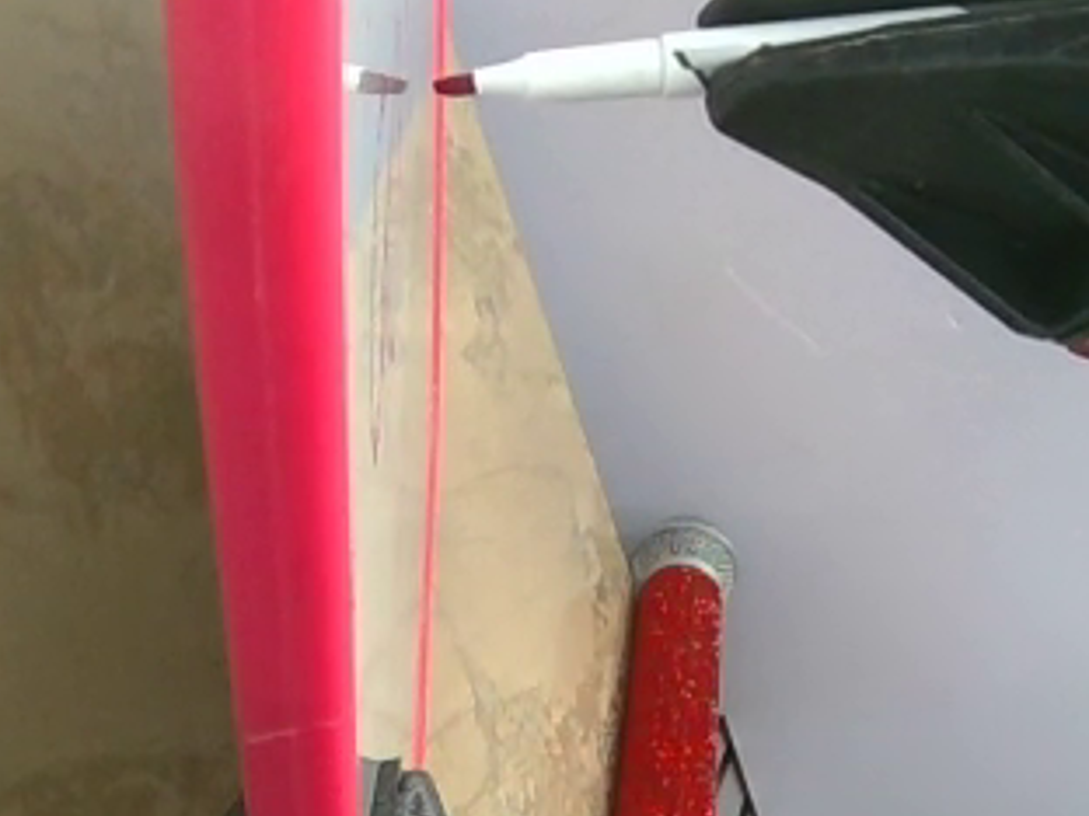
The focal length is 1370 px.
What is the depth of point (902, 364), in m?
0.627
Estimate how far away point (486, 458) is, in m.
0.525
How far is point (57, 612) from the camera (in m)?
0.273
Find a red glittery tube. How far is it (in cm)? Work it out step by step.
Location: (668, 727)
Opposite edges: (620, 720), (721, 727)
Span in the image = sqrt((721 - 620)^2 + (727 - 720)^2) = 101 px
Actual span ≈ 4.2 cm
Depth = focal length * actual span / span in the image = 1370 * 4.2 / 101 = 57.0 cm
